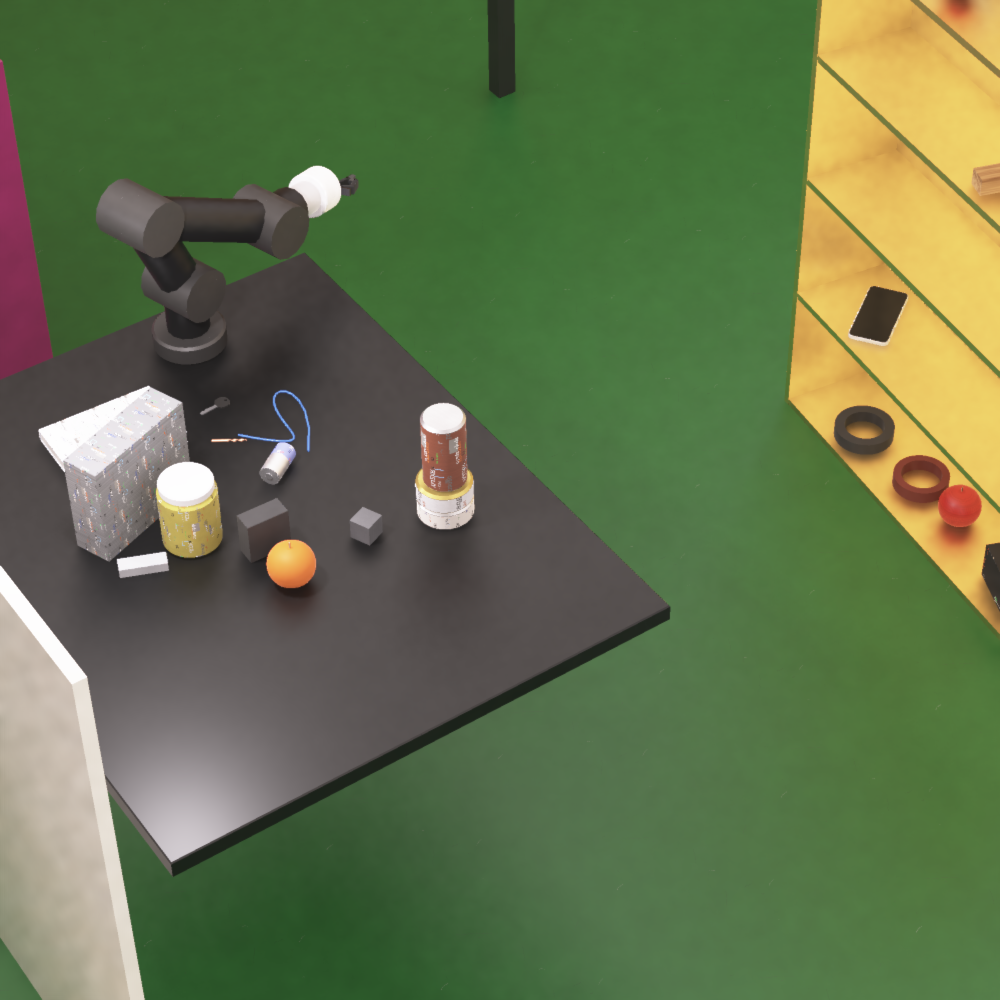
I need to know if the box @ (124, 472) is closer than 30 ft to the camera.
Yes.
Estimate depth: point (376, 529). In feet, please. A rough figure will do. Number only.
13
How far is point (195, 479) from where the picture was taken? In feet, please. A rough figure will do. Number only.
12
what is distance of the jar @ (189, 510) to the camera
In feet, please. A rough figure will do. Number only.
12
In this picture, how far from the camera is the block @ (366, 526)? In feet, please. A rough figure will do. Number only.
12
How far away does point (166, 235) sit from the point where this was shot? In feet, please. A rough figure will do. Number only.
13
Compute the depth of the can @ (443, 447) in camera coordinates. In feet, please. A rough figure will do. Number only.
12
